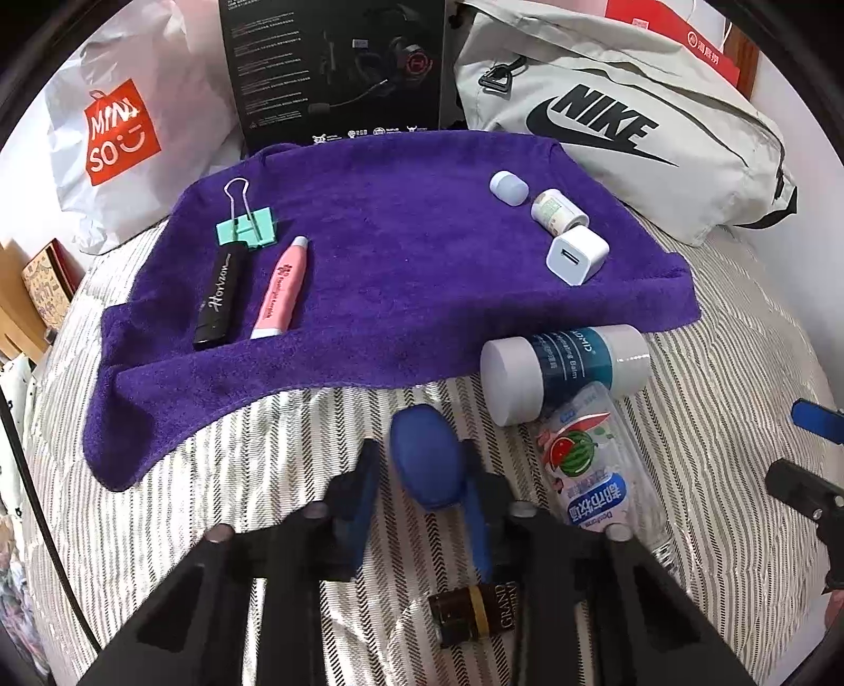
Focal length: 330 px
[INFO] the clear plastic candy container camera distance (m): 0.096
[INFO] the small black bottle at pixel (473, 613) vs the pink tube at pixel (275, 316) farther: pink tube
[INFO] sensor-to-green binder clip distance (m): 0.186
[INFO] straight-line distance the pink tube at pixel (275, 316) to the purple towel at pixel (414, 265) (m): 0.084
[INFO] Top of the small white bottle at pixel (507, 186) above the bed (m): 0.027
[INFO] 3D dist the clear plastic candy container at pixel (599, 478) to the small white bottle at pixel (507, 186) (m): 0.203
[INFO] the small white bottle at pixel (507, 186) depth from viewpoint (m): 0.206
